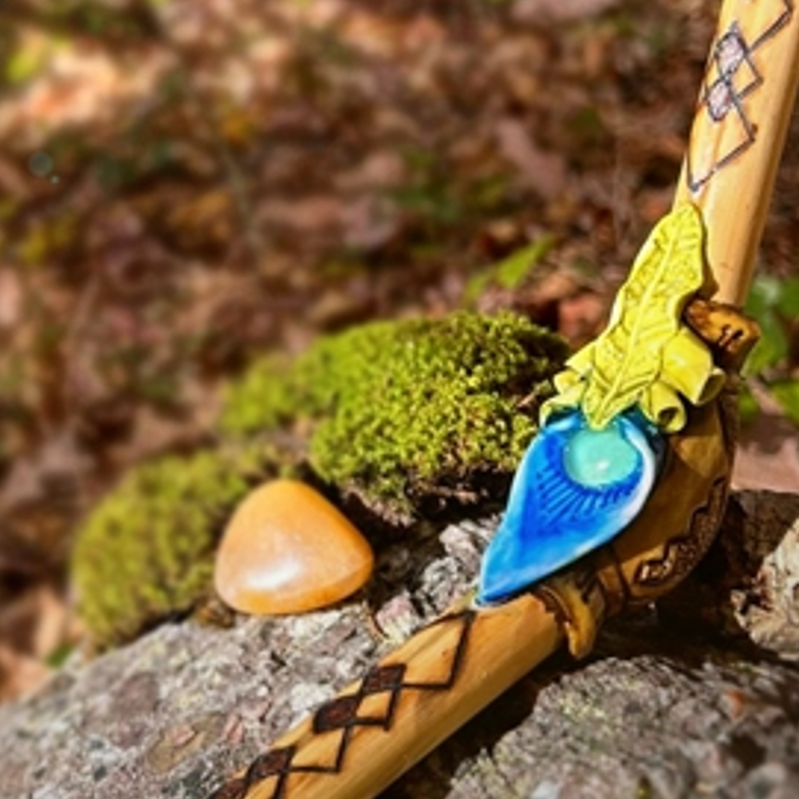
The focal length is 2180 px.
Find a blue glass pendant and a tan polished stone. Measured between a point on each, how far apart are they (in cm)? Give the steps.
Blue glass pendant: at (570, 499), depth ~ 26.1 cm
Tan polished stone: at (290, 552), depth ~ 28.9 cm
Gap in the image plane ~ 3.3 cm
Depth gap = 28.9 - 26.1 = 2.8 cm
Total distance = sqrt(gap in the image plane**2 + depth gap**2) = sqrt(3.3**2 + 2.8**2) = 4.3 cm
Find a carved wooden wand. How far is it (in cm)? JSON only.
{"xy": [370, 735], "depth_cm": 25.3}
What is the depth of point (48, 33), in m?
0.366
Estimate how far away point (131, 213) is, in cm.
34.9
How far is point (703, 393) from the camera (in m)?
0.262
